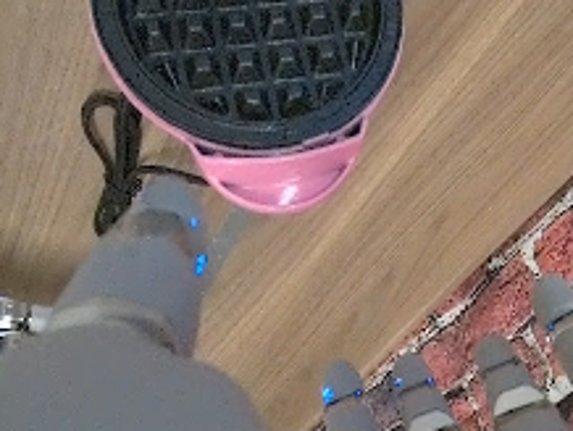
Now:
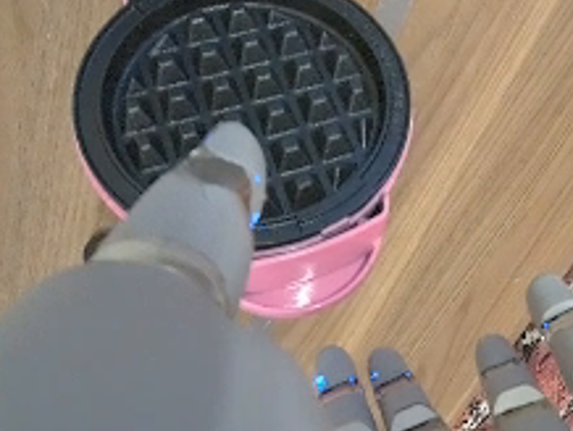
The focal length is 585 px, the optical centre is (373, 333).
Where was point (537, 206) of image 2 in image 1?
[520, 139]
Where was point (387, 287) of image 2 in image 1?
[367, 192]
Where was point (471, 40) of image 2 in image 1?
out of view
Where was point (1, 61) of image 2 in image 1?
out of view
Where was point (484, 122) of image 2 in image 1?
[482, 49]
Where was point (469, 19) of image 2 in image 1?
out of view
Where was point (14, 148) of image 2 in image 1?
out of view
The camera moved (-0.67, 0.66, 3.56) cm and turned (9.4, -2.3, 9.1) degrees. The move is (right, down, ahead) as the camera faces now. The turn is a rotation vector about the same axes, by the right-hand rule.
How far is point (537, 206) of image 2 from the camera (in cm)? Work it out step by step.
Match in image 1: (520, 139)
Lens distortion: small, but non-square pixels can throw off triangulation
Depth by eye ≈ 46.8 cm
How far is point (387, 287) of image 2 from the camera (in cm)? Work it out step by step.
Match in image 1: (367, 192)
Lens distortion: small, but non-square pixels can throw off triangulation
Depth by eye ≈ 46.5 cm
